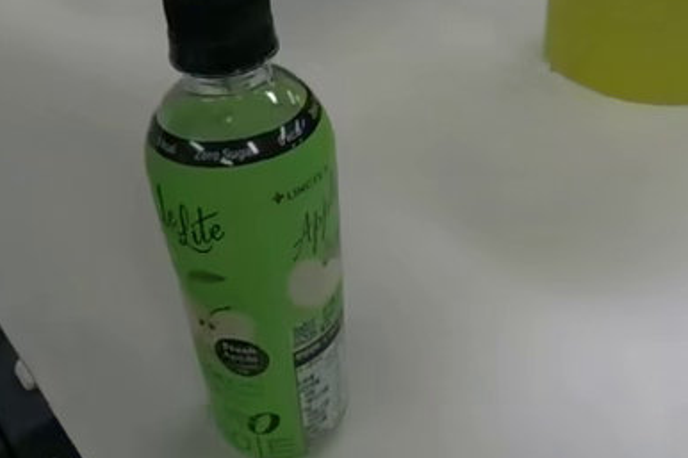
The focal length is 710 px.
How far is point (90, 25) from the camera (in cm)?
66.6
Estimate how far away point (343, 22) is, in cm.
62.8
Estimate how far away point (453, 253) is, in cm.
40.4
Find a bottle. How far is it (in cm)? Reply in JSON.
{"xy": [243, 177], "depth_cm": 20.7}
